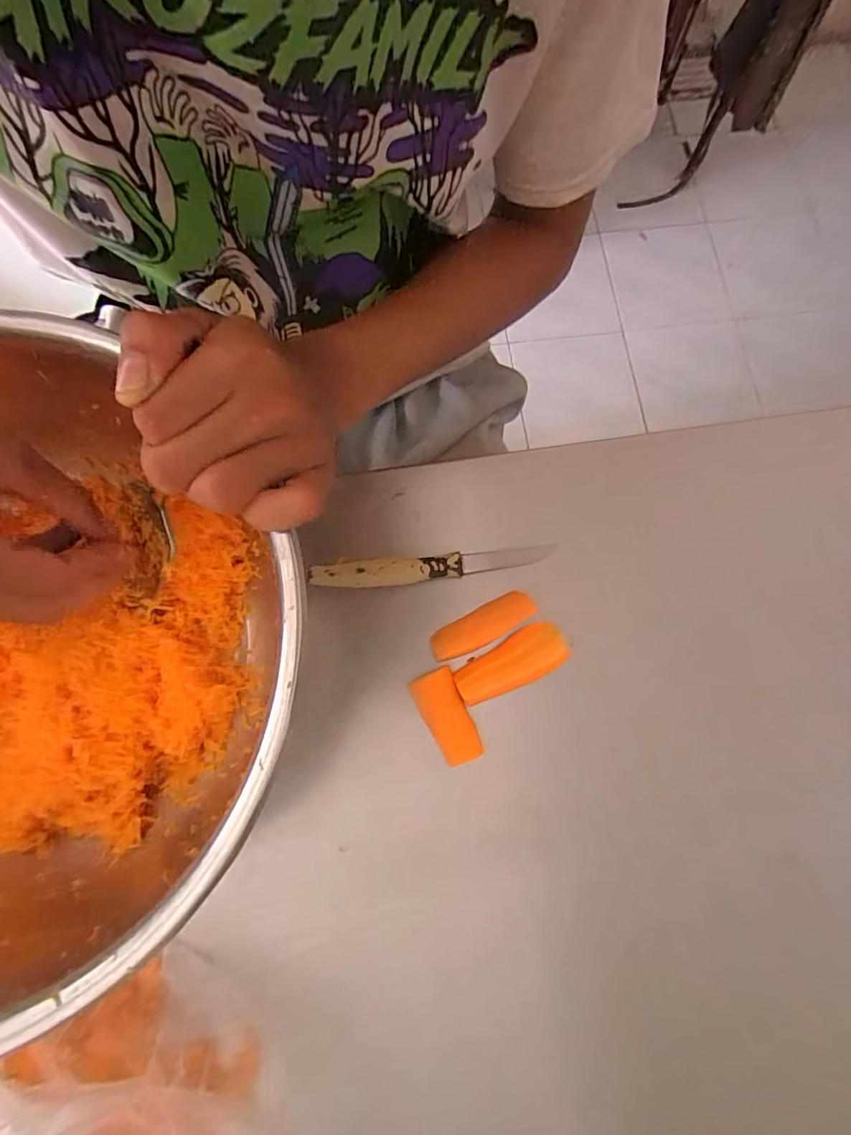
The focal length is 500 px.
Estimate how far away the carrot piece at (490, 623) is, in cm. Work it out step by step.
Edge pixels: (433, 654), (532, 600)
True span parallel to the image plane: about 7.1 cm
Apparent span = sqrt((532 - 433)^2 + (654 - 600)^2) = 113 px
Depth = focal length * true span / apparent span = 500 * 7.1 / 113 = 31.4 cm
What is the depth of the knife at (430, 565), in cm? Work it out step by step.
Edge pixels: (306, 578), (544, 559)
True span parallel to the image plane: about 15.2 cm
Apparent span = sqrt((544 - 306)^2 + (578 - 559)^2) = 239 px
Depth = focal length * true span / apparent span = 500 * 15.2 / 239 = 31.8 cm
